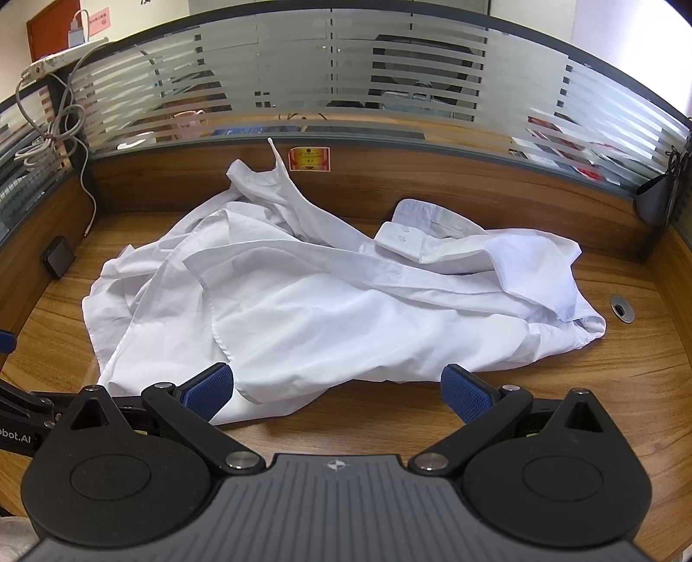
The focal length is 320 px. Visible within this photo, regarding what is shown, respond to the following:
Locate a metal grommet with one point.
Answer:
(622,309)

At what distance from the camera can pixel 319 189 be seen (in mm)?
503

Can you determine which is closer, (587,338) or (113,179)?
(587,338)

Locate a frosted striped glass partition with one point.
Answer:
(346, 87)

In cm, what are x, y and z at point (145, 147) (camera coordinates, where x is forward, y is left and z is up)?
(46.0, 33.9, 27.3)

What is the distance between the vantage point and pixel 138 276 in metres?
0.354

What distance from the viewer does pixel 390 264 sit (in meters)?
0.335

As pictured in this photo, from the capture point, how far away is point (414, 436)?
28.4 centimetres

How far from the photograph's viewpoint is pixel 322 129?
1.432 feet

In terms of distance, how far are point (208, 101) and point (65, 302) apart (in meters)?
0.405

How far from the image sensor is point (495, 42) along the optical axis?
0.286 meters

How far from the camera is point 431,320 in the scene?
0.308m

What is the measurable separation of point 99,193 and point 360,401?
0.637 metres

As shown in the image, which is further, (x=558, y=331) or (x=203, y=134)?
(x=203, y=134)

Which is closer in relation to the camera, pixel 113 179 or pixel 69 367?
pixel 69 367

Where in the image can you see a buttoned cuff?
(402, 242)

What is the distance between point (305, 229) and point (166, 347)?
0.206 metres

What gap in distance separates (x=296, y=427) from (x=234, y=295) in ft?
0.490

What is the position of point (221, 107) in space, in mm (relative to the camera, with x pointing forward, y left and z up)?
(415, 177, 298)

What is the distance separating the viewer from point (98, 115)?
404mm
